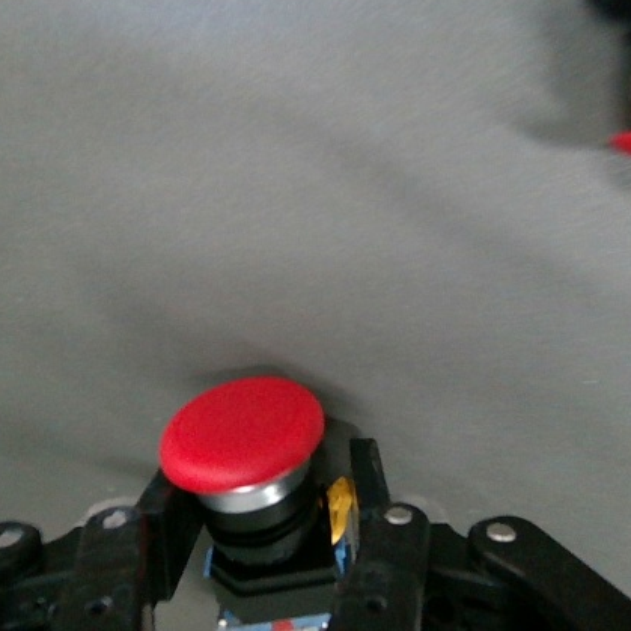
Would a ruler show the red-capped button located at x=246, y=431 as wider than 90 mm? no
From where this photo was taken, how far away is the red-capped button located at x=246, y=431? Maybe 13.2 cm.
